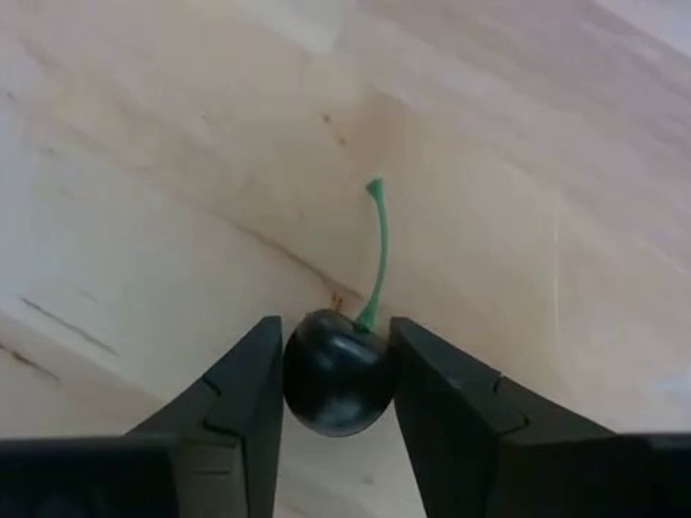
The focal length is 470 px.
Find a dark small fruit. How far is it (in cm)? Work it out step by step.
Pixel: (339, 359)
Edge pixels: (305, 425), (364, 331)
Apparent size = sqrt((364 - 305)**2 + (425 - 331)**2) = 111 px
True size ~ 2.3 cm
Distance from the camera = focal length * true size / apparent size = 470 * 2.3 / 111 = 9.7 cm
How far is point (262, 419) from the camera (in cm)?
6.8
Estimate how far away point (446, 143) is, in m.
0.109
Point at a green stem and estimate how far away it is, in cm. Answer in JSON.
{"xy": [377, 186], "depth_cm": 10.9}
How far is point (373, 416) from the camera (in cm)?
9.4
